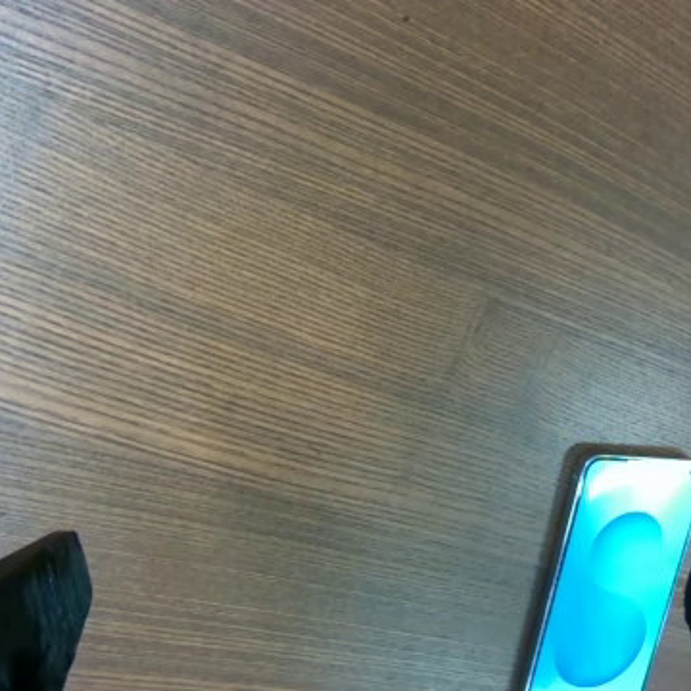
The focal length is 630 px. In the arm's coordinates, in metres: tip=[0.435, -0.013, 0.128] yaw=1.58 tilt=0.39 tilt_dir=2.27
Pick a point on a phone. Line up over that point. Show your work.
Phone: at (634, 501)
Spot straight below the gripper: (277, 361)
Offset right in the image ≈ 0.159 m
Offset up in the image ≈ -0.075 m
Image right, in the arm's axes = (cos(yaw), sin(yaw)) = (cos(1.58), sin(1.58)) = (-0.009, 1.000)
Image up, in the arm's axes = (-sin(yaw), cos(yaw)) = (-1.000, -0.009)
Move = offset right × image right + offset up × image up = 0.159 × (-0.009, 1.000) + (-0.075) × (-1.000, -0.009) = (0.074, 0.160) m
New position = tip + move = (0.435, -0.013) + (0.074, 0.160) = (0.509, 0.147) m
Distance to move = √(0.074² + 0.160²) = 0.176 m
Lined up before the move (within 0.02 m)? 0.176 ≥ 0.02, so no
